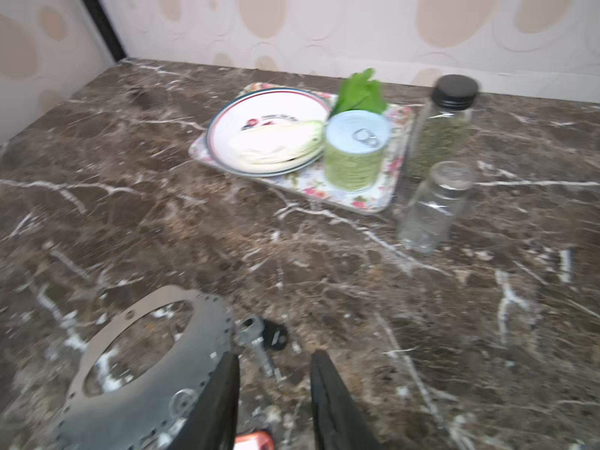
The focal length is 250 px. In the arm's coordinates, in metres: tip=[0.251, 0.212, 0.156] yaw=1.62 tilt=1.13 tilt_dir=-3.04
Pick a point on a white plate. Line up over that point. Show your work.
White plate: pixel (279, 105)
Spot straight below the gripper: (295, 401)
Error right in the picture: about -0.002 m
Error up in the picture: about 0.393 m
Picture right, in the arm's axes = (cos(yaw), sin(yaw)) = (cos(1.62), sin(1.62)) = (-0.049, 0.999)
Picture up, in the arm's axes = (-sin(yaw), cos(yaw)) = (-0.999, -0.049)
Move = error right * picture right + error up * picture up = -0.002 * (-0.049, 0.999) + 0.393 * (-0.999, -0.049) = (-0.393, -0.021) m
Goal = tip + move = (0.251, 0.212) + (-0.393, -0.021) = (-0.142, 0.191) m
Distance to move = sqrt((-0.393)^2 + (-0.021)^2) = 0.394 m
Lined up already (within 0.02 m)? 0.394 >= 0.02, so no
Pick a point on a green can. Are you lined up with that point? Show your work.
Green can: pixel (359, 130)
Spot straight below the gripper: (295, 401)
Error right in the picture: about 0.094 m
Error up in the picture: about 0.243 m
Picture right, in the arm's axes = (cos(yaw), sin(yaw)) = (cos(1.62), sin(1.62)) = (-0.049, 0.999)
Picture up, in the arm's axes = (-sin(yaw), cos(yaw)) = (-0.999, -0.049)
Move = error right * picture right + error up * picture up = 0.094 * (-0.049, 0.999) + 0.243 * (-0.999, -0.049) = (-0.247, 0.082) m
Goal = tip + move = (0.251, 0.212) + (-0.247, 0.082) = (0.004, 0.294) m
Distance to move = sqrt((-0.247)^2 + 0.082^2) = 0.260 m
Lined up (within 0.02 m)? 0.260 >= 0.02, so no
